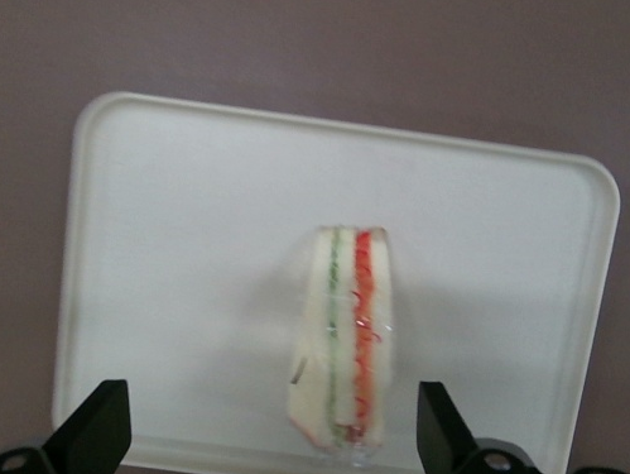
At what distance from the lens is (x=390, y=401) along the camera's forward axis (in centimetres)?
36.6

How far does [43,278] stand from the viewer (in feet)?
1.170

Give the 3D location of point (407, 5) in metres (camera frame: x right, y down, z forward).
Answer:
(0.064, -0.160, 0.335)

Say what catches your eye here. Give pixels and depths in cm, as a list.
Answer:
- cream tray (186,277): 35.4 cm
- sandwich (347,331): 31.2 cm

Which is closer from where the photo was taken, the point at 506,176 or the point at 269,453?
the point at 506,176

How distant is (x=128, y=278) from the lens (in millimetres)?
354

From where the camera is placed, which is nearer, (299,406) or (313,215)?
(299,406)

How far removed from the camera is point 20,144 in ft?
1.134

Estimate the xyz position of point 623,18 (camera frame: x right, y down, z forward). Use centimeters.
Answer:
(21.3, -15.1, 33.6)

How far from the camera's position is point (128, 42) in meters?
0.338

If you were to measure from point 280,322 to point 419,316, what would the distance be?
10.1 centimetres

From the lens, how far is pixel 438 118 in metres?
0.343

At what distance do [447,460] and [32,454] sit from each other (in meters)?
0.095

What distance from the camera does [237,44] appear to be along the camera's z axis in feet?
1.109

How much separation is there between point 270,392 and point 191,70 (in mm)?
239

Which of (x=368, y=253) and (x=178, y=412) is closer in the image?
(x=368, y=253)

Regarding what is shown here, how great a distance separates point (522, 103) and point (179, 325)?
0.292 metres

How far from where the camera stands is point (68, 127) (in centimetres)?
34.4
